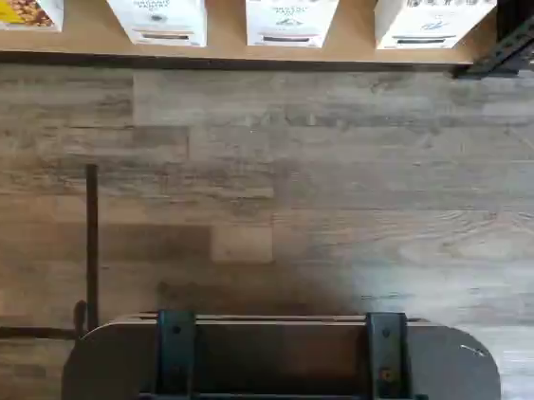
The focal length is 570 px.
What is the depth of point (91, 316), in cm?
98.9
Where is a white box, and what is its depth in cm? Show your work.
Location: (408, 24)
Endpoints: (376, 24), (475, 24)
Size in the image = 475 - 376 = 99 px
True size: about 14.4 cm
Distance from the camera = focal length * true size / size in the image = 570 * 14.4 / 99 = 82.9 cm
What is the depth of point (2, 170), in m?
0.997
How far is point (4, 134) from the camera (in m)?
0.997
